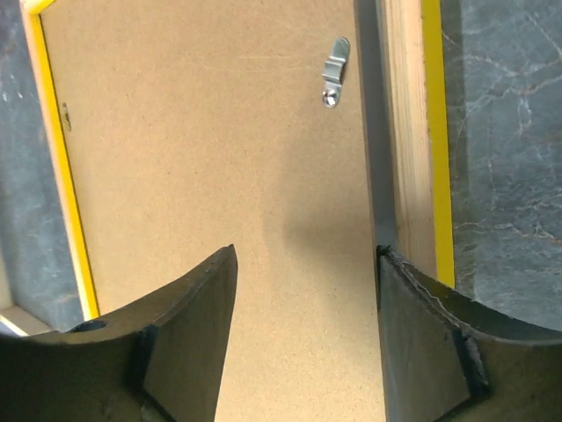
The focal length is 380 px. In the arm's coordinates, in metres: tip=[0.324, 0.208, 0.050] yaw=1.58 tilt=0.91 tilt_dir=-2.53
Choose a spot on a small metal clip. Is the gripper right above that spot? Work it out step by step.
Small metal clip: at (335, 62)
Spot straight below the gripper: (334, 243)
Gap right in the image ≈ 0.001 m
Gap up in the image ≈ 0.074 m
Image right, in the arm's axes = (cos(yaw), sin(yaw)) = (cos(1.58), sin(1.58)) = (-0.009, 1.000)
Image up, in the arm's axes = (-sin(yaw), cos(yaw)) = (-1.000, -0.009)
Move = gap right * image right + gap up * image up = 0.001 * (-0.009, 1.000) + 0.074 * (-1.000, -0.009) = (-0.074, 0.000) m
Target = tip + move = (0.324, 0.208) + (-0.074, 0.000) = (0.250, 0.208) m
Distance to move = sqrt((-0.074)^2 + 0.000^2) = 0.074 m
Lined up (within 0.02 m)? 0.074 >= 0.02, so no
